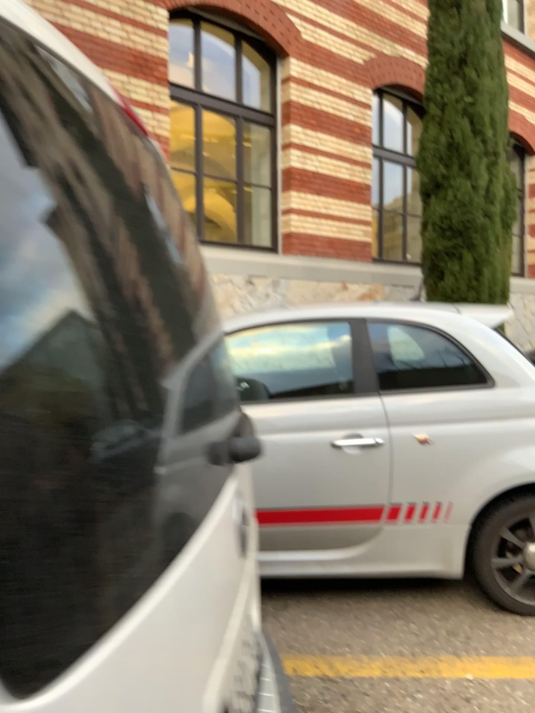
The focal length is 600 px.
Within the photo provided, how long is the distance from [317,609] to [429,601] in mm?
534

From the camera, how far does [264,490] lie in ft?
9.06

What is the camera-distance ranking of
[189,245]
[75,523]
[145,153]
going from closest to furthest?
[75,523] < [145,153] < [189,245]

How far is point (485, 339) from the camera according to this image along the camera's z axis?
2867 millimetres

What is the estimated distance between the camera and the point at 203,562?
0.77 metres

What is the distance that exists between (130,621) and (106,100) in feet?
2.06

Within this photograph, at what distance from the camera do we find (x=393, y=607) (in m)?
2.78

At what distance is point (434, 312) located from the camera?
119 inches

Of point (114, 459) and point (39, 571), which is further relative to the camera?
point (114, 459)

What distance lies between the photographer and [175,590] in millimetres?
640

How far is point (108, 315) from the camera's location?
563 millimetres

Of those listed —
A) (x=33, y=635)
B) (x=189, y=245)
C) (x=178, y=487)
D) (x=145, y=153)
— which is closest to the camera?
(x=33, y=635)

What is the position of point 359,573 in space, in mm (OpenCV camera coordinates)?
(437, 1057, 2814)

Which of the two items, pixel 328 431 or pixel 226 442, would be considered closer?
pixel 226 442

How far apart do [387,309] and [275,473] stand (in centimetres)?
95

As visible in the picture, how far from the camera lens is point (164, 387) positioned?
700 mm

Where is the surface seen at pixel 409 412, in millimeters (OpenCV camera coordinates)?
(660, 293, 2760)

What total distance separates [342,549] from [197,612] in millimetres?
2182

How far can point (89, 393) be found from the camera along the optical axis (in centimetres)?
50

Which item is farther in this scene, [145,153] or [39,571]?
[145,153]

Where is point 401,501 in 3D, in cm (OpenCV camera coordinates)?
(62, 70, 274)

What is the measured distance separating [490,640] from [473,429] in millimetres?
885

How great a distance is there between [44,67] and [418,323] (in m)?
2.50
